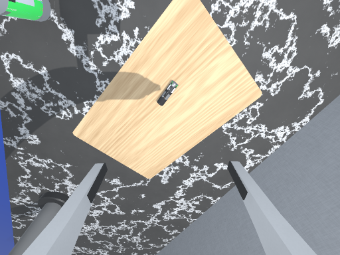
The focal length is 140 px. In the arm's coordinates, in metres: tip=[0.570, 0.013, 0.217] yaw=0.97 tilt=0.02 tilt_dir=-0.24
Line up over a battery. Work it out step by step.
Battery: at (167, 93)
Going straight down, the gripper lands at: (166, 89)
Error right in the image ≈ 0.003 m
Error up in the image ≈ -0.006 m
Image right, in the arm's axes = (cos(yaw), sin(yaw)) = (cos(0.97), sin(0.97)) = (0.565, 0.825)
Image up, in the arm's axes = (-sin(yaw), cos(yaw)) = (-0.825, 0.565)
Move = error right × image right + error up × image up = 0.003 × (0.565, 0.825) + (-0.006) × (-0.825, 0.565) = (0.007, -0.001) m
New position = tip + move = (0.570, 0.013) + (0.007, -0.001) = (0.577, 0.012) m
Length of the move = √(0.007² + (-0.001)²) = 0.007 m
Lined up before the move (within 0.02 m)? 0.007 < 0.02, so yes
